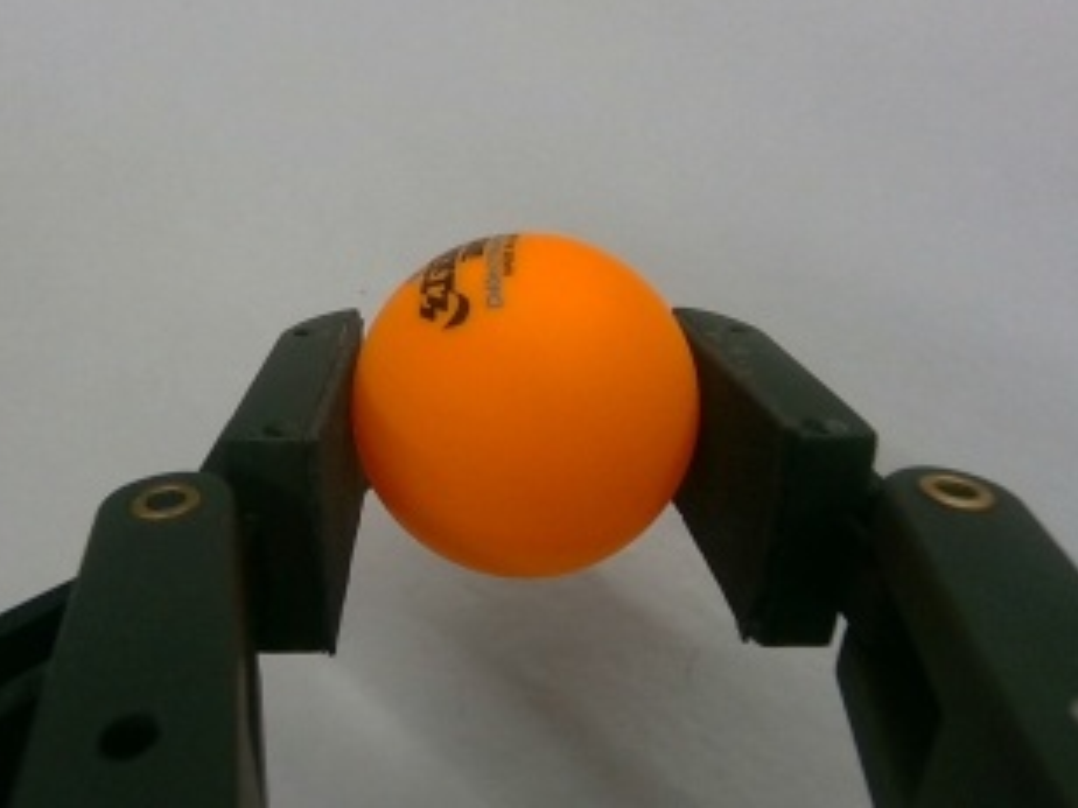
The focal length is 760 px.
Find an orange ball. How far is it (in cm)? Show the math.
Position in the image: (526, 390)
Opposite edges: (355, 405), (694, 405)
Apparent span = 694 - 355 = 339 px
Actual span ~ 4.0 cm
Depth = focal length * actual span / apparent span = 760 * 4.0 / 339 = 9.0 cm
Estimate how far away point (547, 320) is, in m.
0.08
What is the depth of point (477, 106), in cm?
20.4
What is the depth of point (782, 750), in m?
0.12
